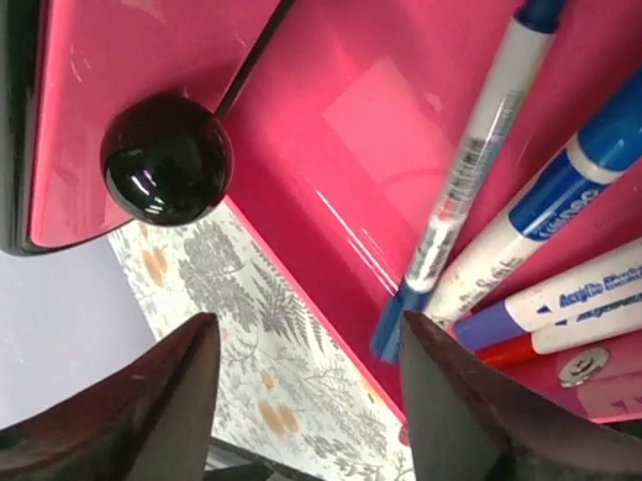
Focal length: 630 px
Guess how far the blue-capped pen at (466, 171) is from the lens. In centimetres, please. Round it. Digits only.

18

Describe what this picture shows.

A gripper's two dark fingers reach toward a pink tray of pens and markers, with a shiny black ball nearby and a pale, leaf-patterned surface below.

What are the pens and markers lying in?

They are lying in a pink tray.

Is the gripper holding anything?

No, its two dark fingers are open and don't appear to be gripping anything.

